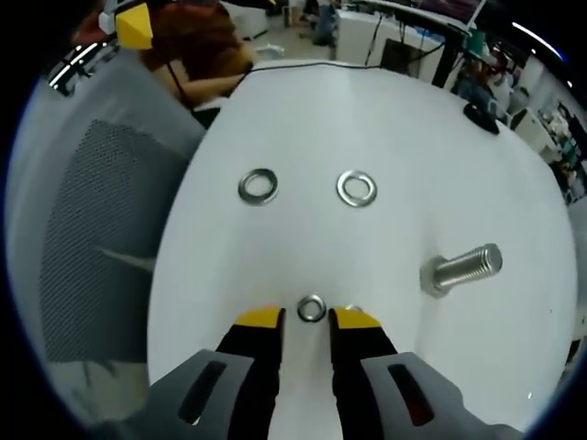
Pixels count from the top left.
The true width of the small washer is 0.019 m.
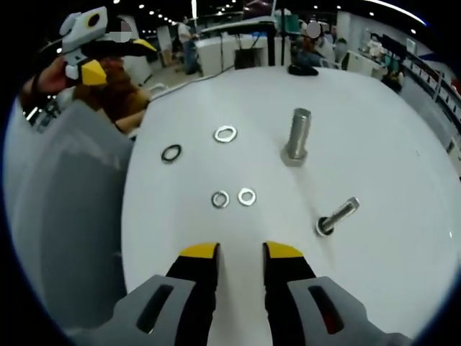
The true width of the small washers is 0.019 m.
